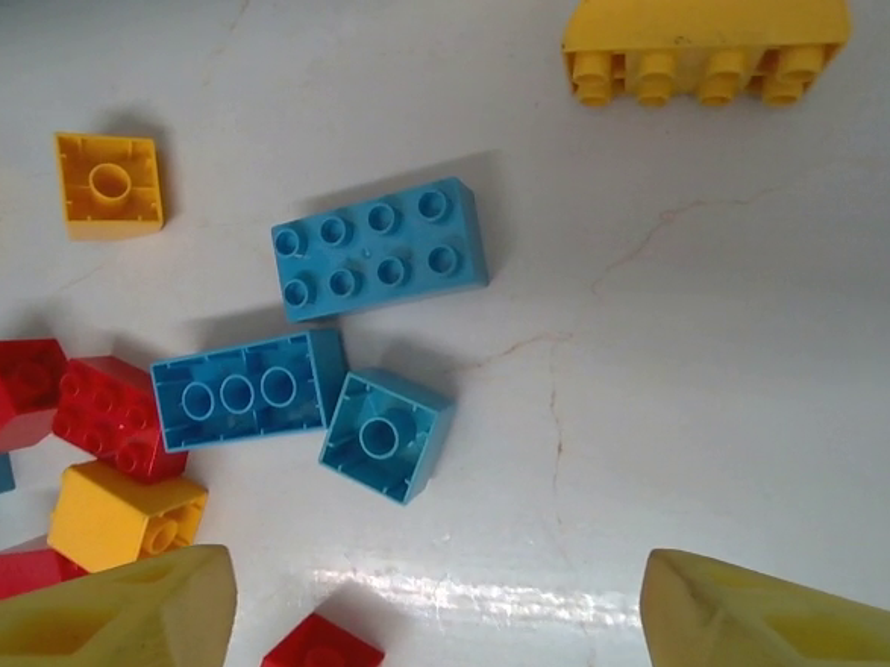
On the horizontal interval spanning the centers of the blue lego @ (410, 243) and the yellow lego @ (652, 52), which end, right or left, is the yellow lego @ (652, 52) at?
right

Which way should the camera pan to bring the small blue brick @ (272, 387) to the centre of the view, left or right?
left

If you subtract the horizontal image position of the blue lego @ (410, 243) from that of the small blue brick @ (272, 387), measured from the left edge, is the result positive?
no

